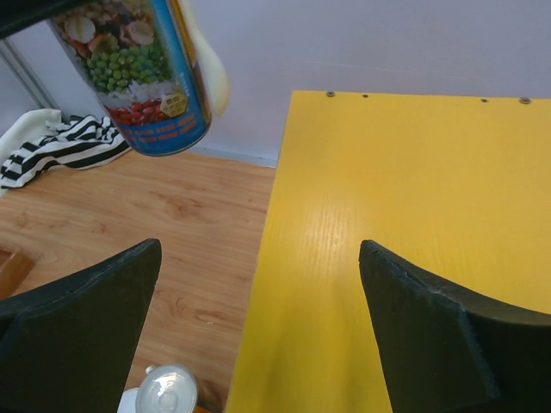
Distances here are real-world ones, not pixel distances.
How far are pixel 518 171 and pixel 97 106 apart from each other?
34.48 inches

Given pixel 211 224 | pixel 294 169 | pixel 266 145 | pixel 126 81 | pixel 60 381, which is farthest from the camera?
pixel 266 145

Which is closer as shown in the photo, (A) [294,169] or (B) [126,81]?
(B) [126,81]

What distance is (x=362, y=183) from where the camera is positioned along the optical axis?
9.67 inches

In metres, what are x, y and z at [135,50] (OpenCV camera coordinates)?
(-0.071, -0.079, 0.171)

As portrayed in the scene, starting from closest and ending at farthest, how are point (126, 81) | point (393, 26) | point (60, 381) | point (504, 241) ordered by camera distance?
point (60, 381), point (126, 81), point (504, 241), point (393, 26)

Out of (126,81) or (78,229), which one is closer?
(126,81)

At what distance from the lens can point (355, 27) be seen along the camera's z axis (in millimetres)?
489

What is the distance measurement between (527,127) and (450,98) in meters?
0.064

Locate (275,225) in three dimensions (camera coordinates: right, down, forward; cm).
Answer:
(0.2, 1.5, 22.9)

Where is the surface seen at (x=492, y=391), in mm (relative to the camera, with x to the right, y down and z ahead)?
(42, 36, 64)

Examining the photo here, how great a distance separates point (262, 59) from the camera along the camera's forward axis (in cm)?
57.9

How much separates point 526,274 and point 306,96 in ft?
0.719

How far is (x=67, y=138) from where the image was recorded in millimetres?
818

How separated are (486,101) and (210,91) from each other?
0.241 meters

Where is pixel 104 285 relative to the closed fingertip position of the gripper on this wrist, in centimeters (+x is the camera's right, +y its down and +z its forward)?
(-4.5, 0.5, -4.8)

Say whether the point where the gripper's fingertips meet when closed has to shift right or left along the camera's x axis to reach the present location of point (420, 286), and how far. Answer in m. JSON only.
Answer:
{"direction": "right", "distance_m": 0.047}

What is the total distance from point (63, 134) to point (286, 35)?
0.628m

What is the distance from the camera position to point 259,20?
0.525m

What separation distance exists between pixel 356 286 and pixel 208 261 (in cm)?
44.7

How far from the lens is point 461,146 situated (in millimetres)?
261

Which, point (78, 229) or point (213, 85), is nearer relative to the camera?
point (213, 85)

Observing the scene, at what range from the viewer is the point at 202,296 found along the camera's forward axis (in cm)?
57.0

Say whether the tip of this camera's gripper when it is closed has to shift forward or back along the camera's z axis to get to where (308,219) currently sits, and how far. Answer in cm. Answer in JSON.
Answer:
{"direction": "forward", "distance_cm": 8.1}

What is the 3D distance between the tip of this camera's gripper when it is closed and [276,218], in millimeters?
85

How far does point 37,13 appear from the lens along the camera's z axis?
13.3cm

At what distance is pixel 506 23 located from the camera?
42.7 cm
